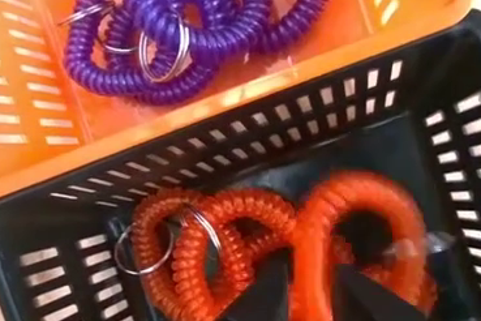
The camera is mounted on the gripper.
on the wrist cam picture how far up or down is the black bin at column 413, row 116 from where the fingers aim
[cm]
Answer: 3.3 centimetres up
Starting from the current fingertip position, how should the arm move in the gripper frame to reach the purple spring keychain at column 164, row 81, in cm?
Answer: 4.8 centimetres left; 4.5 centimetres up; 5.8 centimetres forward
Relative to the hand, does the black bin at column 413, row 116 fall on the left or right?
Answer: Right
Estimate the sideways and vertical offset of the orange bin at column 20, row 125 from the gripper's line of sight. [cm]
Answer: 9.7 centimetres left; 3.1 centimetres up
